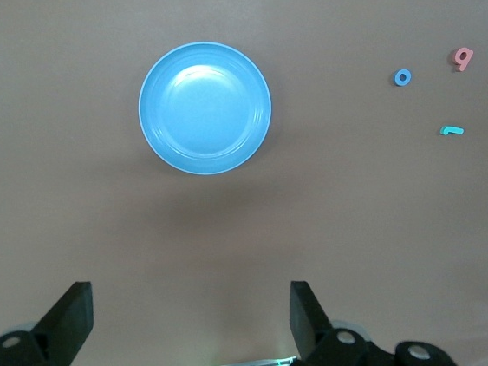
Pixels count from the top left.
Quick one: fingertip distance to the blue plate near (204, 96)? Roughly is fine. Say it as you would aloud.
Thirty-eight centimetres.
